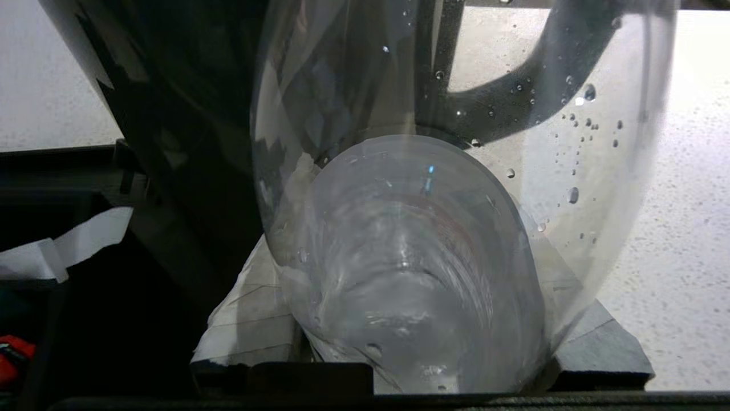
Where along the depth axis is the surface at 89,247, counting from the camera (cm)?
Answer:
13
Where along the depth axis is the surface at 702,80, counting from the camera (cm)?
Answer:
35
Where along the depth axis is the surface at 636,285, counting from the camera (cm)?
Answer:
22
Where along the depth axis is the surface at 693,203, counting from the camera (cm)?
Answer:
26
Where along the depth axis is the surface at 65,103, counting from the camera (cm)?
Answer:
29
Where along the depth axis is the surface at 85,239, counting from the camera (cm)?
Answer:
13
